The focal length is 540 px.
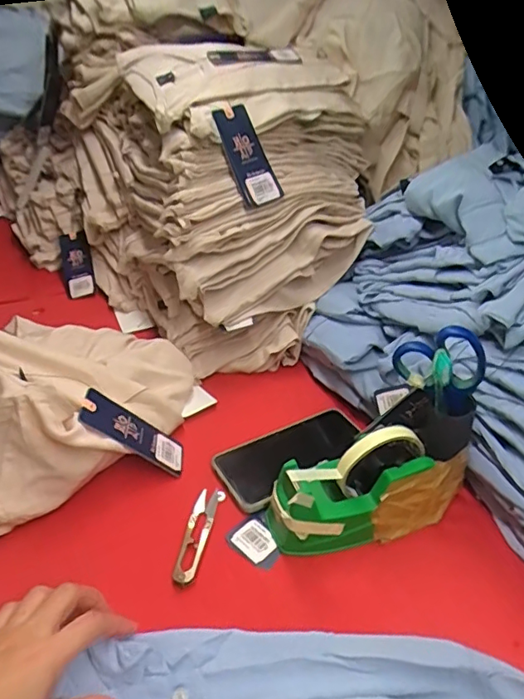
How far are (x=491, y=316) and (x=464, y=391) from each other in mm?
69

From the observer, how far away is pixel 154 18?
2.836 feet

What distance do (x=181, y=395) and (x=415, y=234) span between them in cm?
32.9

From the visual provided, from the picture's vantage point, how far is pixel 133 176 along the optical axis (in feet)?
2.388

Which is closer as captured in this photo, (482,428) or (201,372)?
(482,428)

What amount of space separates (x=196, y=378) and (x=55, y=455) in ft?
0.691

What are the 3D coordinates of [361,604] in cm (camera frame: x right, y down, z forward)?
(8.5, 21.9, 46.4)

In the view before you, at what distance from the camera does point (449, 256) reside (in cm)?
56.2

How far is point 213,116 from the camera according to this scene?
2.010ft

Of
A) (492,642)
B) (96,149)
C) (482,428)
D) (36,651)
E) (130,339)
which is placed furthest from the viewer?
(96,149)

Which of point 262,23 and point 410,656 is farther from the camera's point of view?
point 262,23

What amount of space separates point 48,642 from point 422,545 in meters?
0.313

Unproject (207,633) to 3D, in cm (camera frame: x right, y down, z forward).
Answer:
(-4.1, 21.5, 41.0)

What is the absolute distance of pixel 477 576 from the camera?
1.533 ft

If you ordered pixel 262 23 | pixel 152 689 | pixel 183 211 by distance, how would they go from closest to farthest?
pixel 152 689 → pixel 183 211 → pixel 262 23

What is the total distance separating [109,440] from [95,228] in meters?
0.412

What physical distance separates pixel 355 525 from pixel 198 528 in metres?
0.141

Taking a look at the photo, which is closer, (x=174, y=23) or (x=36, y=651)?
(x=36, y=651)

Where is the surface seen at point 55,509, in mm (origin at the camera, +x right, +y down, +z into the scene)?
(-188, 145, 491)

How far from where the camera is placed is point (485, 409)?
492 mm

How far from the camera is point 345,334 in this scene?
25.07 inches

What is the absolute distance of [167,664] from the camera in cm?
38.8

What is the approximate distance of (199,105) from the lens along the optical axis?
65.9 centimetres
